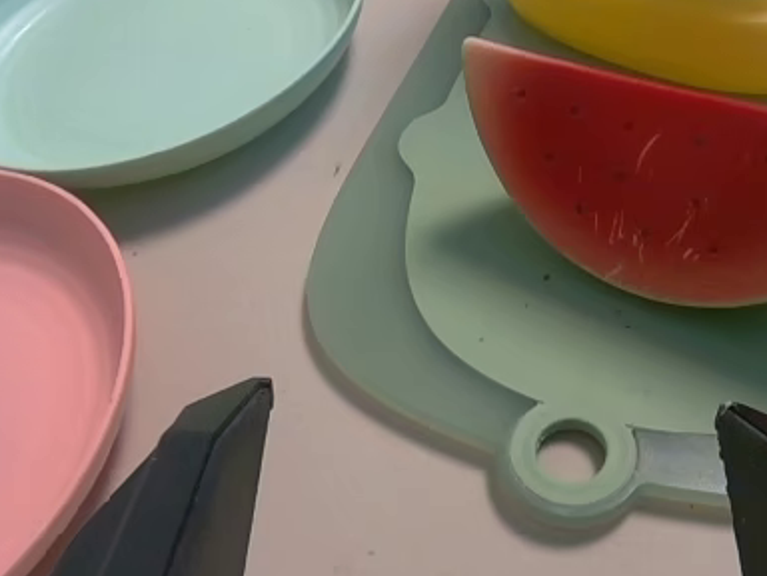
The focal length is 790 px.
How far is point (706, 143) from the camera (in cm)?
18.1
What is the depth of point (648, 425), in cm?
20.5
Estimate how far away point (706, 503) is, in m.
0.20
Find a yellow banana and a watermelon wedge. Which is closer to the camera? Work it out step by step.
Yellow banana: pixel (640, 19), depth ~ 27.1 cm
Watermelon wedge: pixel (684, 195), depth ~ 18.9 cm
Compare the depths: 18.9 < 27.1
Closer: watermelon wedge
